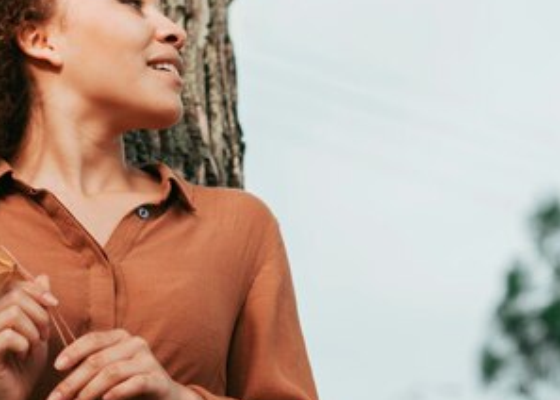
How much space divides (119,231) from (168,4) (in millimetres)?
1434

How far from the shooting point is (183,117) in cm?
396

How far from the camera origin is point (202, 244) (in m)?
2.77

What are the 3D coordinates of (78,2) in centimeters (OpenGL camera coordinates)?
(-32, 32, -289)

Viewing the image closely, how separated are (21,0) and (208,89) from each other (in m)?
1.18

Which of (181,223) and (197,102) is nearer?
(181,223)

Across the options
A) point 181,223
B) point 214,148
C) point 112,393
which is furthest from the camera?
point 214,148

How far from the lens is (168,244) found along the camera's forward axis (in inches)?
108

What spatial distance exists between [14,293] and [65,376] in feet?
0.69

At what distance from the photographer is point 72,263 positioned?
8.80 ft

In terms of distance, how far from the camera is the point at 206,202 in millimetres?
2879

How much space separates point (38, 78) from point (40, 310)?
0.62 meters

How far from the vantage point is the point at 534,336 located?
34.0 metres

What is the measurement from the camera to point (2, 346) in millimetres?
2414

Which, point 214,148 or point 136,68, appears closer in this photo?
point 136,68

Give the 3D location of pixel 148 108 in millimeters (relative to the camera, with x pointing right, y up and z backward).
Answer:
(-207, 143, -2812)

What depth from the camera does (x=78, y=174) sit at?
2.85 m

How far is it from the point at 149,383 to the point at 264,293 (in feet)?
1.40

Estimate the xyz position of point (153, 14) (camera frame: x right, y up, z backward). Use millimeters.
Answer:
(-203, 298, -2887)

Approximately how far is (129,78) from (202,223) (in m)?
0.26

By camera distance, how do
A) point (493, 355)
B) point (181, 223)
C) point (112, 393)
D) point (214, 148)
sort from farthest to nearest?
point (493, 355) → point (214, 148) → point (181, 223) → point (112, 393)

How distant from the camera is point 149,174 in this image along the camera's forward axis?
9.72 feet
